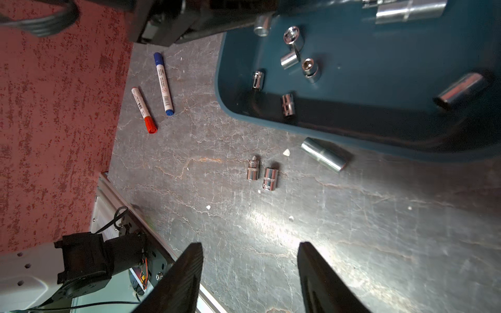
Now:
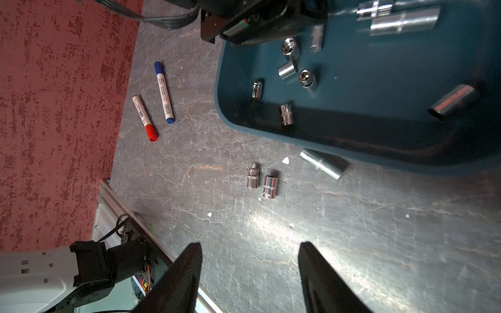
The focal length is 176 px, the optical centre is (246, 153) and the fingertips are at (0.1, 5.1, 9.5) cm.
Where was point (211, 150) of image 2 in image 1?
[211, 142]
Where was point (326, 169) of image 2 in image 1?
[327, 160]
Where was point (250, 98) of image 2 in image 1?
[251, 89]
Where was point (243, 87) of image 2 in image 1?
[244, 77]
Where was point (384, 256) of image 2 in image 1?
[385, 249]
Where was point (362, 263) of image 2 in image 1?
[362, 256]
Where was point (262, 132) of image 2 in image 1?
[263, 120]
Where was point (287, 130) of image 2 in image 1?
[288, 121]
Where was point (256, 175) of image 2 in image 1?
[256, 167]
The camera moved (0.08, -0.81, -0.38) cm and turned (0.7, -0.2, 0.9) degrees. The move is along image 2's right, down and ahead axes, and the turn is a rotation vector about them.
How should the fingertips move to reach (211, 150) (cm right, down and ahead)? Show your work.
In image 1: (211, 142)
Lens distortion: small
Corrected for the turn = (211, 142) rotated by (-0.7, 0.2, -0.9) degrees = (212, 145)
Parallax in y = 145 - 150 = -5 px, too small to triangulate
Depth ~ 30.4 cm
Right of the camera = (x - centre x) * depth / focal length = (211 - 246) * 30.4 / 176 = -6.0 cm
Down from the camera = (y - centre y) * depth / focal length = (150 - 153) * 30.4 / 176 = -0.5 cm
From the fingertips = (right, down, depth) - fingertips = (-6.0, -0.5, 30.4) - (0.1, 5.1, 9.5) = (-6.1, -5.6, 20.9) cm
Is that point where the fingertips would close? no
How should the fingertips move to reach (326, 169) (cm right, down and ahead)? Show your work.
In image 1: (327, 160)
Lens distortion: small
Corrected for the turn = (327, 160) rotated by (-0.7, 0.2, -0.9) degrees = (328, 161)
Parallax in y = 161 - 169 = -8 px, too small to triangulate
Depth ~ 18.9 cm
Right of the camera = (x - centre x) * depth / focal length = (326 - 246) * 18.9 / 176 = 8.6 cm
Down from the camera = (y - centre y) * depth / focal length = (169 - 153) * 18.9 / 176 = 1.7 cm
From the fingertips = (right, down, depth) - fingertips = (8.6, 1.7, 18.9) - (0.1, 5.1, 9.5) = (8.5, -3.4, 9.4) cm
Is that point where the fingertips would close? no
